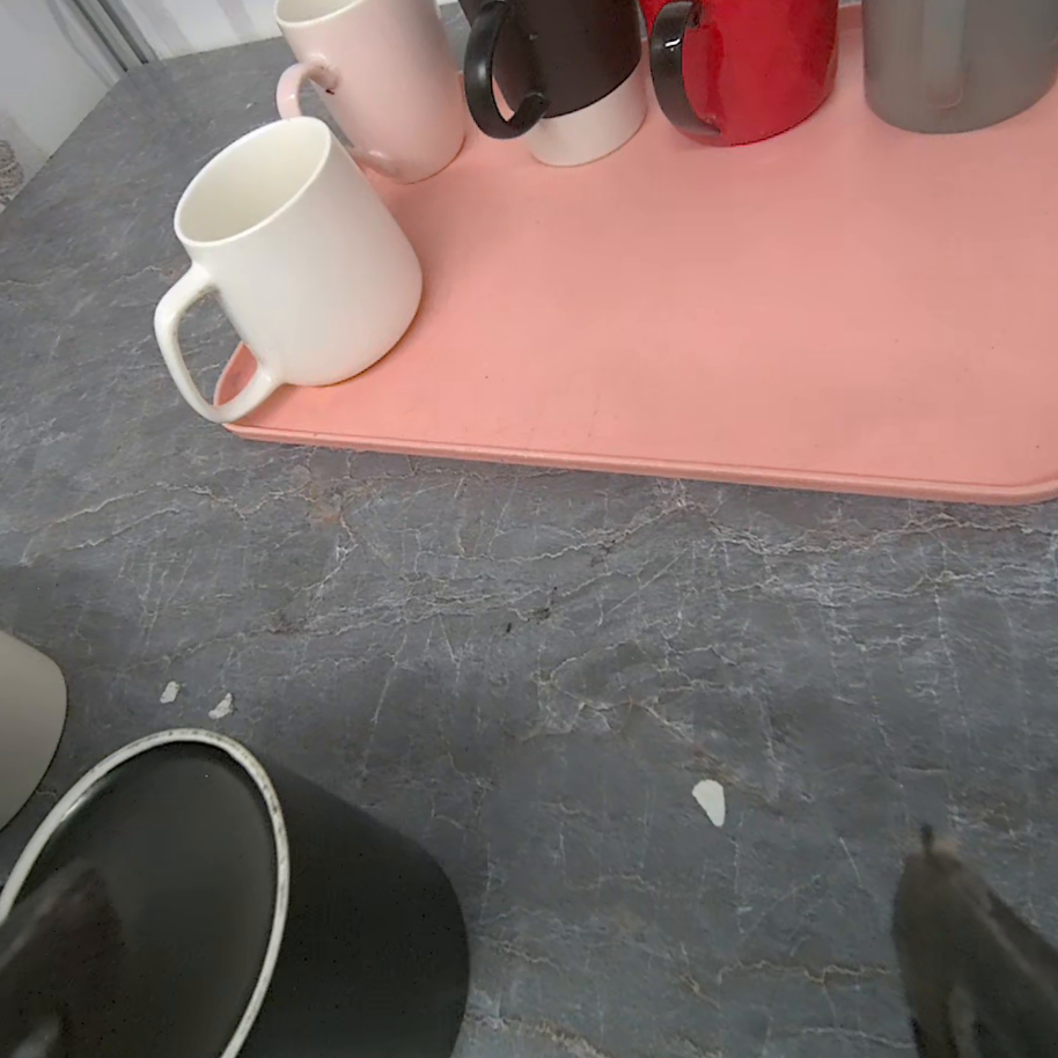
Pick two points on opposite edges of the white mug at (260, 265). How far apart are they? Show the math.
True size ≈ 11.2 cm
Endpoints: (199, 173), (337, 381)
Size in pixels = √((337 - 199)² + (381 - 173)²) = 250 px
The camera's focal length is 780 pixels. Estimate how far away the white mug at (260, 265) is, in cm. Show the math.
Depth = focal length · true size / size in pixels = 780 · 11.2 / 250 = 34.9 cm
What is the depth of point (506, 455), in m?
0.318
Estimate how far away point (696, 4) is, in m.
0.318
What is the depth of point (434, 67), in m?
0.422
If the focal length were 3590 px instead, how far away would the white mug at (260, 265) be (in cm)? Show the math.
Depth = focal length · true size / size in pixels = 3590 · 11.2 / 250 = 160.8 cm
